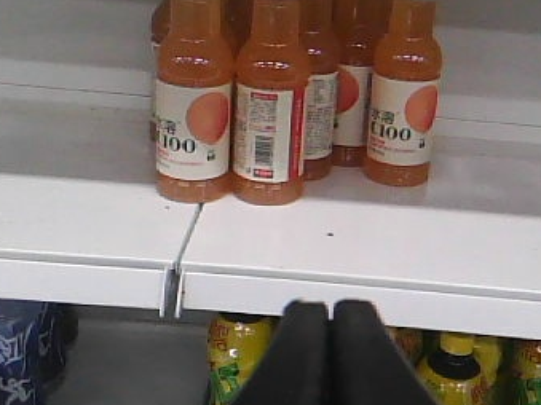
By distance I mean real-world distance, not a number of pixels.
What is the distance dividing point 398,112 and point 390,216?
9.9cm

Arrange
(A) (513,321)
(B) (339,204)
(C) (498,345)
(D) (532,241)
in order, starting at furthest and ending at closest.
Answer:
(C) (498,345), (B) (339,204), (D) (532,241), (A) (513,321)

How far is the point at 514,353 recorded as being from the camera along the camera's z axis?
77.6 cm

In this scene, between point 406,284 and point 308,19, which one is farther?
point 308,19

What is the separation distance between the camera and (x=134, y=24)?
86.6 cm

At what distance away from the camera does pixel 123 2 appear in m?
0.86

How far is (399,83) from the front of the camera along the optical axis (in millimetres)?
701

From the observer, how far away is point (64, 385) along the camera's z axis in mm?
930

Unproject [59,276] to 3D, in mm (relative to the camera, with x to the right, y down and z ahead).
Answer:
(-152, 54, 594)

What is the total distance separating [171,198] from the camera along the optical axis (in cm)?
68.9

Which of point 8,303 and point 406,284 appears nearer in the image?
point 406,284

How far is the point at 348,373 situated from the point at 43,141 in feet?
2.43

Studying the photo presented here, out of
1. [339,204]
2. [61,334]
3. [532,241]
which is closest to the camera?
[532,241]

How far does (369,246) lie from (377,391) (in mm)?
544

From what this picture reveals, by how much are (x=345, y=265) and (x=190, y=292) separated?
0.384 ft

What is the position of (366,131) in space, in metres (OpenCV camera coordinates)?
(0.093, -0.069, 0.767)

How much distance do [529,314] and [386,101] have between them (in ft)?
0.79

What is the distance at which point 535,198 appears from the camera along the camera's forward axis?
2.406ft

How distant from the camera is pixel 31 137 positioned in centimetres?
80.2

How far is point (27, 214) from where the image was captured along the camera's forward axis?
0.65 m

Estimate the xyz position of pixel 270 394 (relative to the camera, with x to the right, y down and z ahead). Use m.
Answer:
(0.000, 0.021, 0.090)

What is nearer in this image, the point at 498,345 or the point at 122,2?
the point at 498,345

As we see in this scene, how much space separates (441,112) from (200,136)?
0.33m
